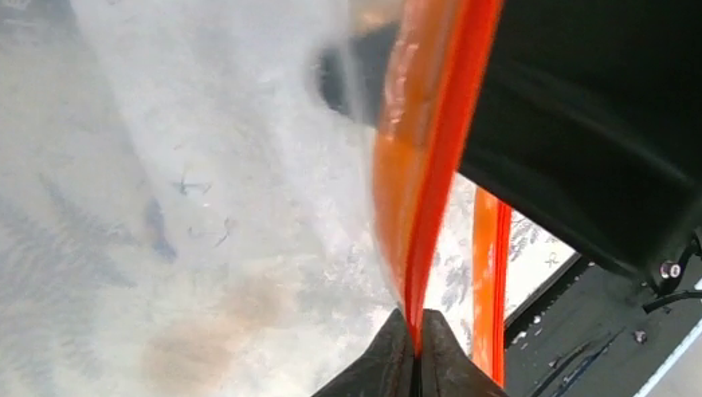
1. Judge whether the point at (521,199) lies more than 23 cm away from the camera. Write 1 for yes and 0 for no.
0
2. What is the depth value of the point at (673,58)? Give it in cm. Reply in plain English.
Measured from the camera, the point at (673,58) is 9 cm away.
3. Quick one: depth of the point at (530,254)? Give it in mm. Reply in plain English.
From where the picture was taken, the point at (530,254) is about 357 mm away.
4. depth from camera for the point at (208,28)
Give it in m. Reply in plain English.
The camera sees the point at (208,28) at a depth of 0.28 m.
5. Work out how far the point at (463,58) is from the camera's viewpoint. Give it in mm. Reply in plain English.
Relative to the camera, the point at (463,58) sits at a depth of 108 mm.
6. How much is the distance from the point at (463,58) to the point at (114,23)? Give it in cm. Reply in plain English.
Measured point to point, the point at (463,58) and the point at (114,23) are 20 cm apart.
